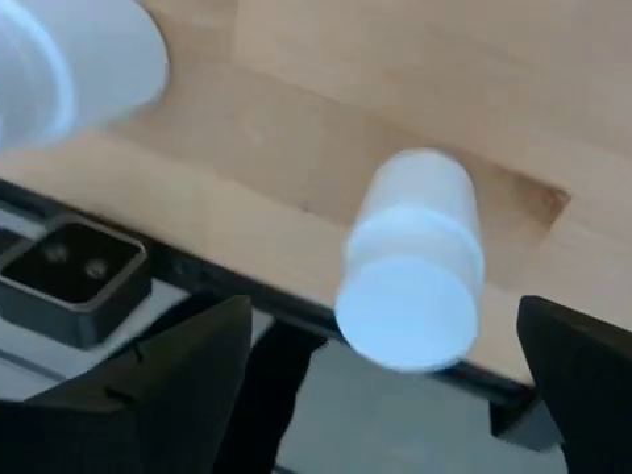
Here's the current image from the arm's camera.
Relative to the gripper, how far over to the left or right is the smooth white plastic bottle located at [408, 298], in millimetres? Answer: right: 6
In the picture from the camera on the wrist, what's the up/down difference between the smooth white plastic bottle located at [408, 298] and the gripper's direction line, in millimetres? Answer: up: 4
